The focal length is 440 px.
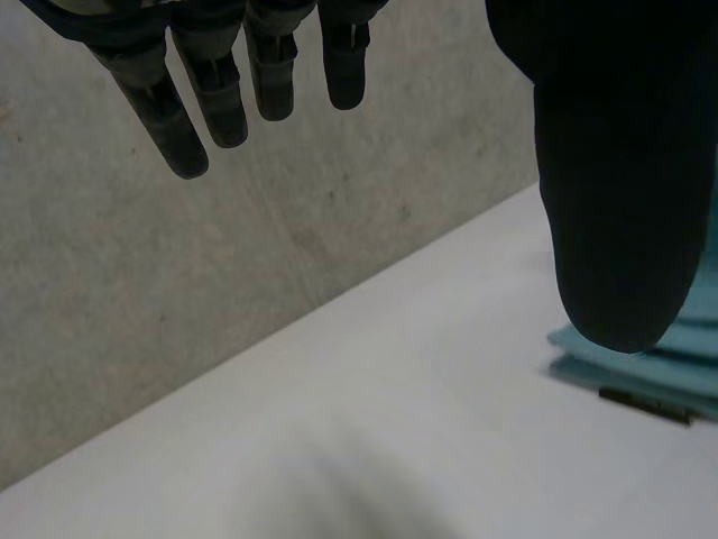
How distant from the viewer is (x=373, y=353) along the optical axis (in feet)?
1.601

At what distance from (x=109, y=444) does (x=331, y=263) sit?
1.283ft

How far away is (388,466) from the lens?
319mm

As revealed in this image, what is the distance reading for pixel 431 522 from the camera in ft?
0.869

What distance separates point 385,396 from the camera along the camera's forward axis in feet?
1.314

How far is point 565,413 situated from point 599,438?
3.0cm

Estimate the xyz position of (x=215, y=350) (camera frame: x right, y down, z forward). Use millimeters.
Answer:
(-212, 114, 647)

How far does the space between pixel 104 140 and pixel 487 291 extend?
0.526 m

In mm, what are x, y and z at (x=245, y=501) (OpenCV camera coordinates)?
(-88, 174, 333)

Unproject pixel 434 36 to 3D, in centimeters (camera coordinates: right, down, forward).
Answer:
(13.2, -41.9, 77.4)

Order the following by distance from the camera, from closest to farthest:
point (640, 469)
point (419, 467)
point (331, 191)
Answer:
point (640, 469) < point (419, 467) < point (331, 191)

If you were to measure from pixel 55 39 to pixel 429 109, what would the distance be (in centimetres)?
55.3

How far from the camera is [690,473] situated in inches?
9.45

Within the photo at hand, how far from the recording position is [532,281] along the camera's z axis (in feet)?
1.684

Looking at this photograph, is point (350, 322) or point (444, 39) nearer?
point (350, 322)

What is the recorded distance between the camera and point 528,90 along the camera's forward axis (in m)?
0.878

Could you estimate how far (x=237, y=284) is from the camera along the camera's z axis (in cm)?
65.5

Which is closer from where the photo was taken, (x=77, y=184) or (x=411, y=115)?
(x=77, y=184)

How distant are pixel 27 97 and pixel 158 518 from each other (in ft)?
1.679

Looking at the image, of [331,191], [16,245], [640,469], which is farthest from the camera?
[331,191]

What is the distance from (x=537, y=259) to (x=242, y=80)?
48.4cm

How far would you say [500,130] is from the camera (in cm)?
85.2

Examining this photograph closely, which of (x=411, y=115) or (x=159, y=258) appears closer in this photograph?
(x=159, y=258)
